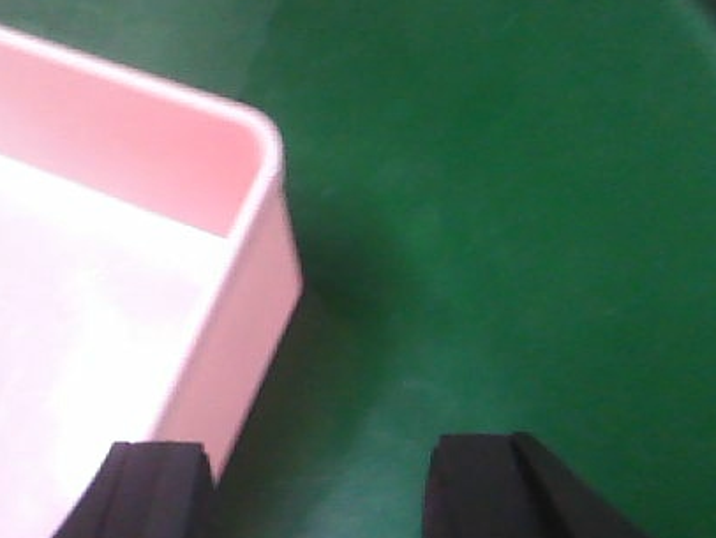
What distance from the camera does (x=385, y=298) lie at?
322 millimetres

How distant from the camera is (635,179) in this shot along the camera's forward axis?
1.092ft

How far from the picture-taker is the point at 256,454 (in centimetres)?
30.6

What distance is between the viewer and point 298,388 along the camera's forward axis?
1.026 feet

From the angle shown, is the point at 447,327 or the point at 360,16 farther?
the point at 360,16

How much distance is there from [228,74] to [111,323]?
117 mm

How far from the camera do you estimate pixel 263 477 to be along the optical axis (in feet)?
0.993

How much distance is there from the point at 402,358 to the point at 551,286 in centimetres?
6.0

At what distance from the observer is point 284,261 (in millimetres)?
274

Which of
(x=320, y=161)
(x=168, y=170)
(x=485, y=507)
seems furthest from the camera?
(x=320, y=161)

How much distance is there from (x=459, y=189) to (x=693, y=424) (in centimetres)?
11.6

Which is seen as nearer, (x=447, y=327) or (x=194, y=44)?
(x=447, y=327)

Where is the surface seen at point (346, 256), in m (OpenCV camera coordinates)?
(-0.004, -0.005, 0.330)

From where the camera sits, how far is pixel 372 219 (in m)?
0.335

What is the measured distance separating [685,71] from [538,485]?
0.939 feet

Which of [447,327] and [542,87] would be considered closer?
[447,327]

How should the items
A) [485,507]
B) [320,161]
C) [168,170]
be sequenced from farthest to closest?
1. [320,161]
2. [168,170]
3. [485,507]

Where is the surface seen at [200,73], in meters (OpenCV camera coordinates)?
(-0.066, -0.083, 0.367)

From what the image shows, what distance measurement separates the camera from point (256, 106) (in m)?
0.358

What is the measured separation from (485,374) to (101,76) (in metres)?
0.161

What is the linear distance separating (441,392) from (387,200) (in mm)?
78

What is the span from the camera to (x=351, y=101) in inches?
13.98

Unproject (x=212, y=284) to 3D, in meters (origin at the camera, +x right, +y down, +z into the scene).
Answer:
(-0.037, 0.004, 0.222)
